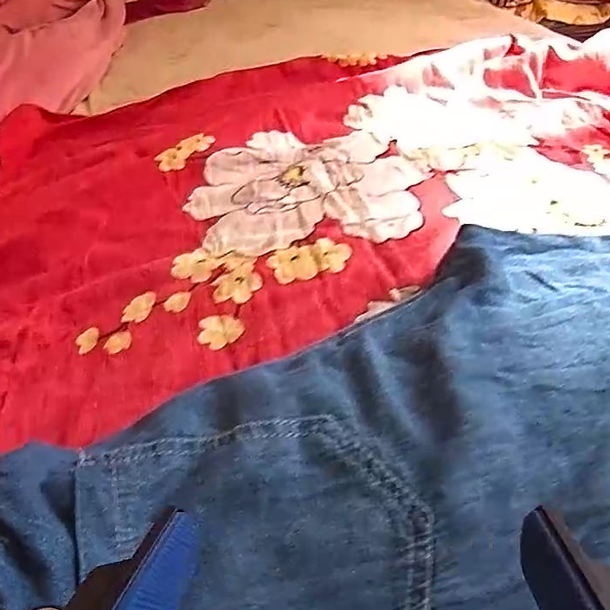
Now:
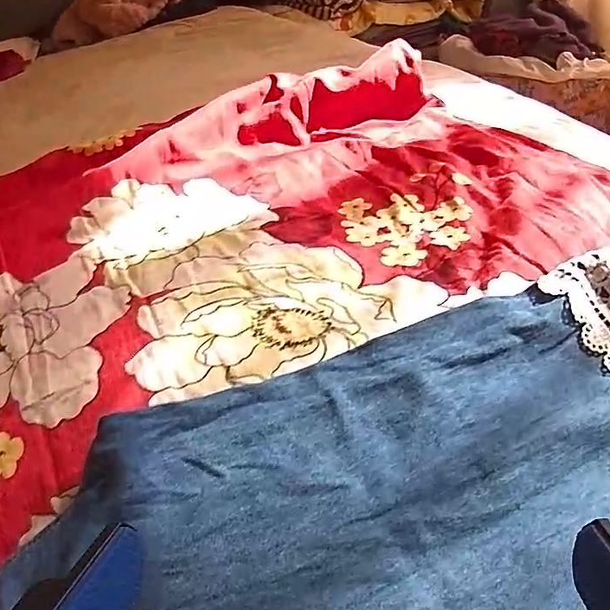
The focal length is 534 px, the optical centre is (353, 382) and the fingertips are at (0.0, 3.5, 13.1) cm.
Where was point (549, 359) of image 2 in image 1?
out of view
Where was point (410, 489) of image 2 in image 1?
out of view
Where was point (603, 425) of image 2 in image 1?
out of view
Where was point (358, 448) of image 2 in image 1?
out of view
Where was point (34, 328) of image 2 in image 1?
[337, 173]
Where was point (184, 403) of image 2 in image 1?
[523, 234]
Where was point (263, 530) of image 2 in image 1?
[603, 325]
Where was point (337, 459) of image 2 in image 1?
out of view
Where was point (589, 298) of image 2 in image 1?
out of view
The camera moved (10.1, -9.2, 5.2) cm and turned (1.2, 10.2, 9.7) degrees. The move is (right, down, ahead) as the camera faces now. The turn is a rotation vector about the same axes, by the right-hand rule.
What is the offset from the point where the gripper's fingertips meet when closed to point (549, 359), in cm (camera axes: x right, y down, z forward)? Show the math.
Same point in image 1: out of view, so can't triangulate
Depth ≈ 24.5 cm
Right of the camera ≈ 9.4 cm
Down from the camera ≈ -1.1 cm
Offset = (right, down, depth) - fingertips = (9.4, -1.1, 24.5) - (0.0, 3.5, 13.1) = (9.4, -4.6, 11.4) cm
Would the fingertips close on that exact spot? no
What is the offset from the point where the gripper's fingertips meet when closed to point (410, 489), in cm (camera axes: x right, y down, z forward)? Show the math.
Same point in image 1: out of view, so can't triangulate
Depth ≈ 20.4 cm
Right of the camera = (x - centre x) * depth / focal length = (410 - 353) * 20.4 / 534 = 2.2 cm
Down from the camera = (y - centre y) * depth / focal length = (489 - 382) * 20.4 / 534 = 4.1 cm
Offset = (right, down, depth) - fingertips = (2.2, 4.1, 20.4) - (0.0, 3.5, 13.1) = (2.2, 0.6, 7.3) cm
Would the fingertips close on that exact spot? no
